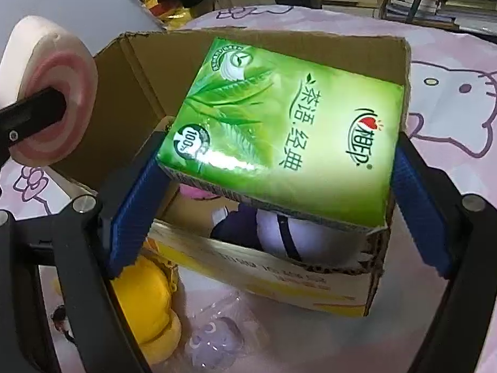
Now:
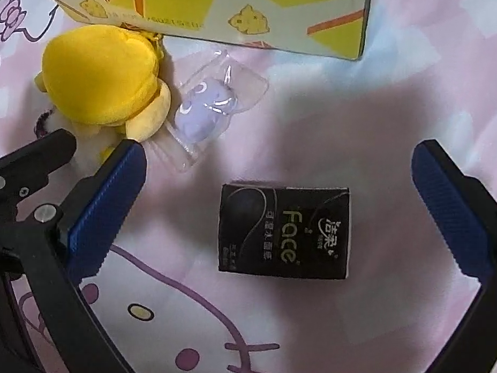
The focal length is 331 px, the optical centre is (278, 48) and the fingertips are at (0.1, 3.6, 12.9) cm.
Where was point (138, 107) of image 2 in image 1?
[150, 338]
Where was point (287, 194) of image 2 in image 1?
out of view
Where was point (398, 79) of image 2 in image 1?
[401, 334]
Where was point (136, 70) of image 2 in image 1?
[149, 312]
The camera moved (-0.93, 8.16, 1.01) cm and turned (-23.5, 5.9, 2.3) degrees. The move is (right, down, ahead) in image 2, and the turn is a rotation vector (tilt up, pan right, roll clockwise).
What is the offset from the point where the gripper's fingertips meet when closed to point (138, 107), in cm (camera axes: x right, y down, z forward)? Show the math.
In image 1: (150, 338)
Lens distortion: too large to triangulate
Estimated depth ≈ 17.7 cm
Right of the camera ≈ -8.1 cm
Down from the camera ≈ 3.4 cm
From the fingertips = (right, down, depth) - fingertips = (-8.1, 3.4, 17.7) - (0.1, 3.6, 12.9) = (-8.2, -0.2, 4.8) cm
Between the fingers? no
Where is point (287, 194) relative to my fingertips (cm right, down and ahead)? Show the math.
In image 1: out of view, so can't triangulate
Estimated depth ≈ 14.7 cm
Right of the camera ≈ 0.4 cm
Down from the camera ≈ 6.9 cm
From the fingertips = (right, down, depth) - fingertips = (0.4, 6.9, 14.7) - (0.1, 3.6, 12.9) = (0.3, 3.3, 1.8) cm
Between the fingers? no
